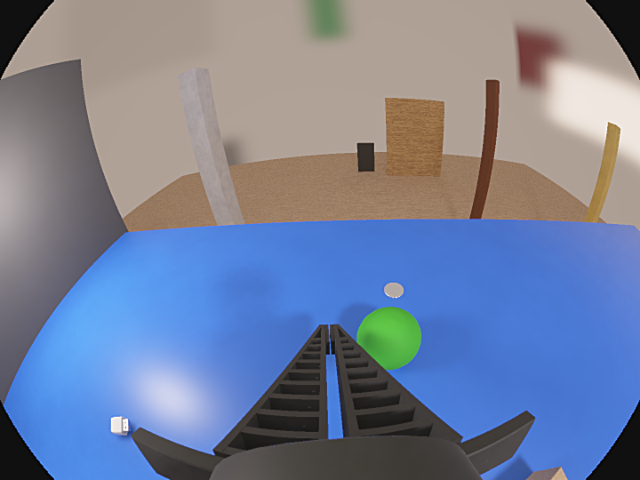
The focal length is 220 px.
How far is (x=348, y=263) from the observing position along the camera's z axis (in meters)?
0.30

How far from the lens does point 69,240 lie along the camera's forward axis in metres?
0.30

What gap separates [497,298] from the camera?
8.30 inches

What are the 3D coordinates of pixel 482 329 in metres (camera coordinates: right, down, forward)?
(0.177, 0.097, 0.184)

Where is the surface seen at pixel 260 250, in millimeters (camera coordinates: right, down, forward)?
(-96, 17, 351)

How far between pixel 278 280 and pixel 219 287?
0.289ft

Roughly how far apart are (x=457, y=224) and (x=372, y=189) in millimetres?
2412

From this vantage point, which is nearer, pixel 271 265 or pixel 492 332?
pixel 492 332

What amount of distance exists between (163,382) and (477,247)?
46.5 centimetres

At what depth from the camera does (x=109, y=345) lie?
19.3 centimetres

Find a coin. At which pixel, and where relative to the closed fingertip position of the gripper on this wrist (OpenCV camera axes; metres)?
(394, 290), offset (0.082, -0.007, 0.096)

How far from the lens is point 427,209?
2136 mm

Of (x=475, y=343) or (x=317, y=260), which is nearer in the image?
(x=475, y=343)

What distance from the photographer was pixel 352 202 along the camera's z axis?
7.923 feet

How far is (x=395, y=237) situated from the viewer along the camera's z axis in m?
0.34

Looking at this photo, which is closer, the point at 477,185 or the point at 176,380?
the point at 176,380

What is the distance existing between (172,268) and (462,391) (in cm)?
44.2

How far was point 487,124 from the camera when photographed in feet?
3.25

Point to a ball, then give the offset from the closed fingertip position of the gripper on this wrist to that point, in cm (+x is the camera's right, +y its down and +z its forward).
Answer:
(390, 337), offset (4.6, 0.6, -0.6)
